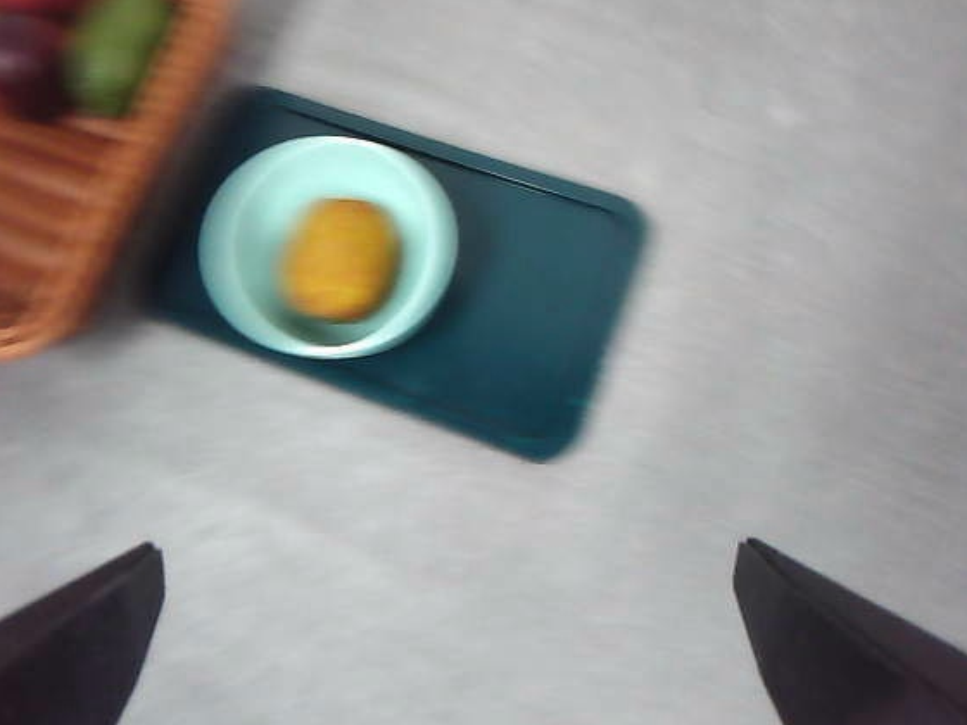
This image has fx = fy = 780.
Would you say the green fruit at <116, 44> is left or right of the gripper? Left, no doubt.
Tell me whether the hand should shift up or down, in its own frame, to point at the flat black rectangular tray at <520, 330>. You'd move down.
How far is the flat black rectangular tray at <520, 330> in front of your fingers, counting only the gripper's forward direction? 31.0cm forward.
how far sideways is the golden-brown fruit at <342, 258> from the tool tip Best guess: 5.5cm left.
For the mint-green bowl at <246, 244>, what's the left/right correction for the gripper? Looks like 10.7cm left.
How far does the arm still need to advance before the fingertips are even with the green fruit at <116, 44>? The green fruit at <116, 44> is 36.5cm ahead.
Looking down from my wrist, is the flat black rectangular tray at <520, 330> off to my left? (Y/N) N
